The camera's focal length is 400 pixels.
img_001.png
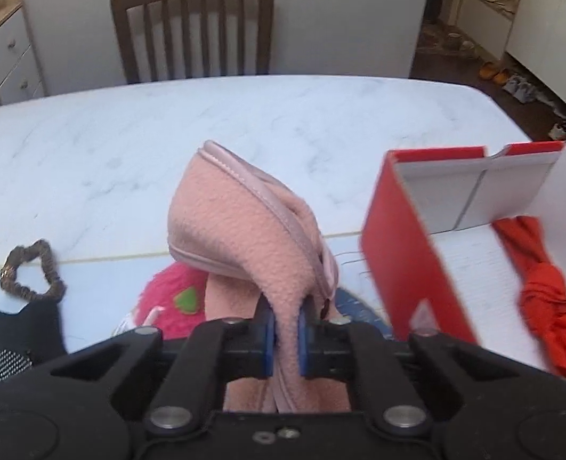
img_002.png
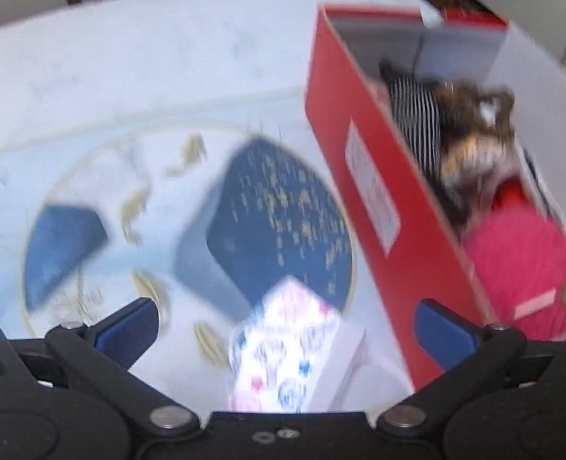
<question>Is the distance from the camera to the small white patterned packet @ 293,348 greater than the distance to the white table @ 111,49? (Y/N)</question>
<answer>N.</answer>
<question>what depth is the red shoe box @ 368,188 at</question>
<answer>Approximately 0.238 m.</answer>
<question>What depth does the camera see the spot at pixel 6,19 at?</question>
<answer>Approximately 0.900 m.</answer>
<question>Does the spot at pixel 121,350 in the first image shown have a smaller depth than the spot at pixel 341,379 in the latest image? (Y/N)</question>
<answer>Y.</answer>
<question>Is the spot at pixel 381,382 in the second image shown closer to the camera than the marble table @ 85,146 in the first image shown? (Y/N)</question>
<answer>Y.</answer>
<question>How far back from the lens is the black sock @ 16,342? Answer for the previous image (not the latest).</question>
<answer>Approximately 0.238 m.</answer>
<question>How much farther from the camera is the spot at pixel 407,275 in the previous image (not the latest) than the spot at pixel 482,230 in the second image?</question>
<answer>0.047 m.</answer>
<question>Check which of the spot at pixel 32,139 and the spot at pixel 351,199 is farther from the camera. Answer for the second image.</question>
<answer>The spot at pixel 32,139.</answer>
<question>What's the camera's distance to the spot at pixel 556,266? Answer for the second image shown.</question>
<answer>Approximately 0.177 m.</answer>
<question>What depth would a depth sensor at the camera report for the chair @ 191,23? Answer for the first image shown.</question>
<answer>Approximately 1.000 m.</answer>
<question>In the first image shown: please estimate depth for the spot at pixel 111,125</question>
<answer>Approximately 0.455 m.</answer>
